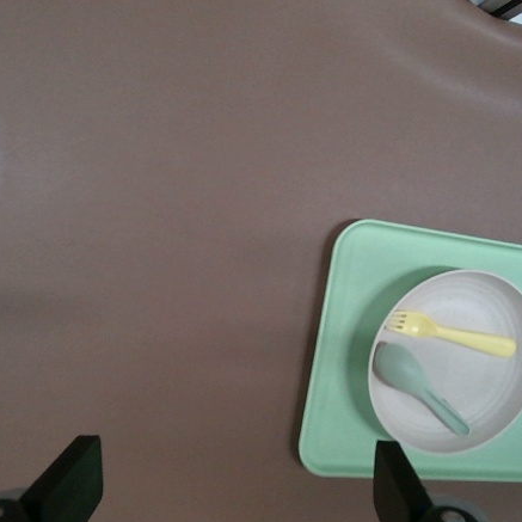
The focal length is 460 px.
- How far must you still advance to be level with the plate at (487, 387)? (in metres)
- 0.332 m
- How far must you still advance to be level with the fork at (413, 324)? (in metres)
- 0.307 m
- How far must you still advance to be level with the spoon at (398, 368)? (in metres)
- 0.294 m
